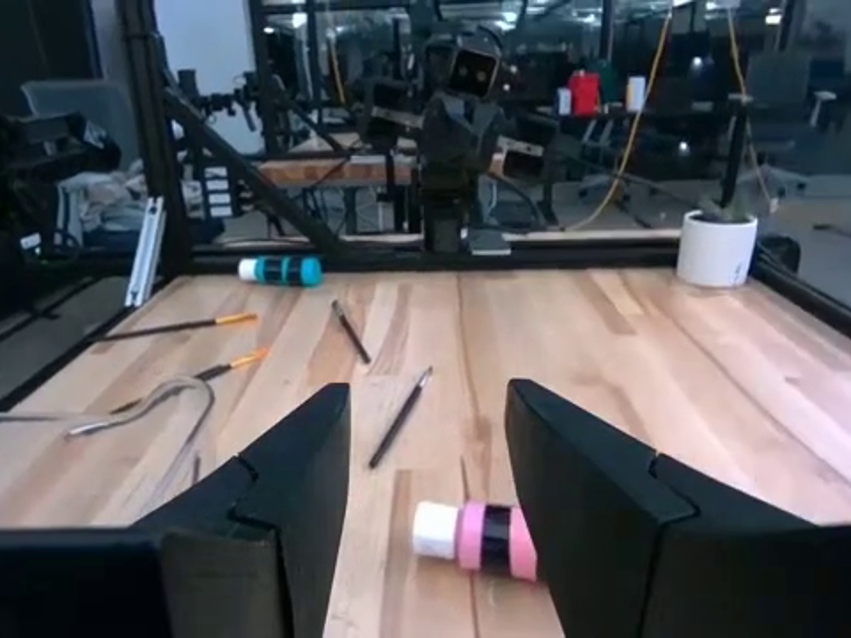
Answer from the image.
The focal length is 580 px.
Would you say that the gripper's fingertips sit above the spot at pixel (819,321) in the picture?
No.
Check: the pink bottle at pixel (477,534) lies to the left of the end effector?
No
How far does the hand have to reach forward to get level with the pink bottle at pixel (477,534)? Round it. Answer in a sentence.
The axial distance from the jaws to the pink bottle at pixel (477,534) is 13 cm.
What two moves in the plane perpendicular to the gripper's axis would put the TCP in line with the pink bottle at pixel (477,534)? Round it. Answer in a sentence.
Move the gripper 3 cm to the right and 14 cm down.
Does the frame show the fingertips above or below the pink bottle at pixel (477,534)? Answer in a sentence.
In the frame, the fingertips are above the pink bottle at pixel (477,534).
